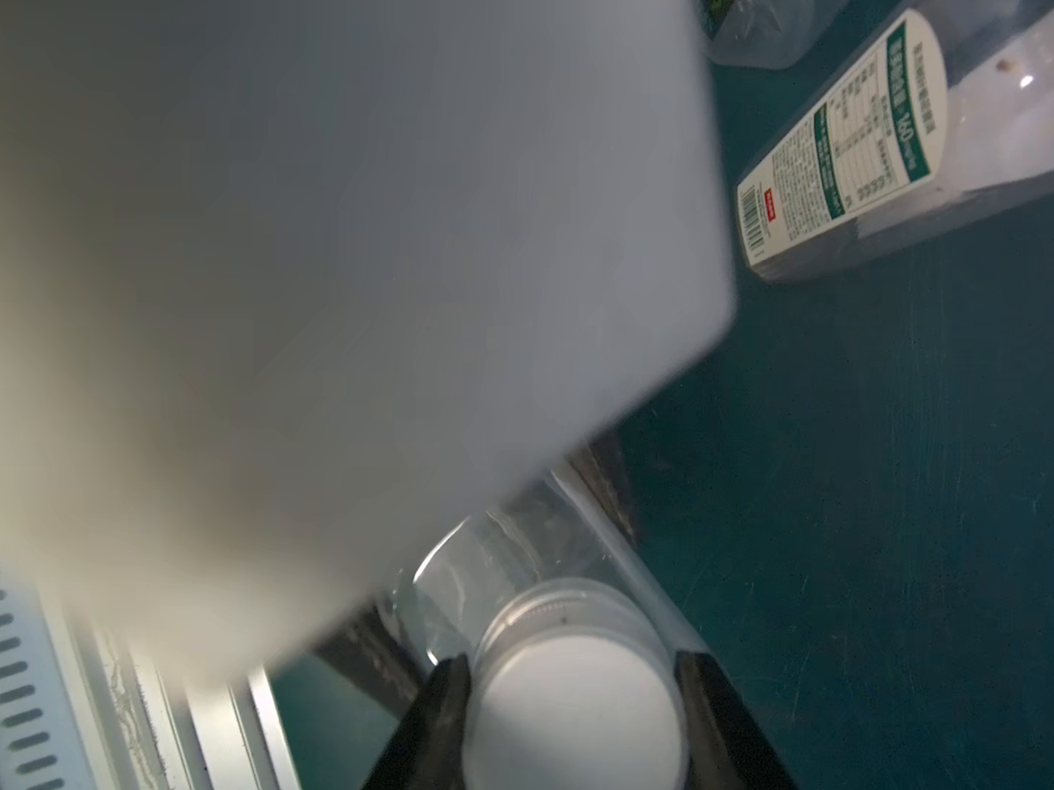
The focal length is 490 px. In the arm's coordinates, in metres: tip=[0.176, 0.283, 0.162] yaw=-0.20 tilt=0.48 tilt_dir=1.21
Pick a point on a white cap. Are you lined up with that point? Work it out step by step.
White cap: at (577, 732)
Going straight down, the gripper lands at: (559, 688)
Offset right in the picture ~ 0.002 m
Offset up in the picture ~ 0.001 m
Picture right, in the arm's axes = (cos(yaw), sin(yaw)) = (cos(-0.20), sin(-0.20)) = (0.980, -0.199)
Picture up, in the arm's axes = (-sin(yaw), cos(yaw)) = (0.199, 0.980)
Move = offset right * picture right + offset up * picture up = 0.002 * (0.980, -0.199) + 0.001 * (0.199, 0.980) = (0.002, 0.001) m
New position = tip + move = (0.176, 0.283) + (0.002, 0.001) = (0.178, 0.284) m
Length of the move = sqrt(0.002**2 + 0.001**2) = 0.002 m
Lined up (within 0.02 m)? 0.002 < 0.02, so yes
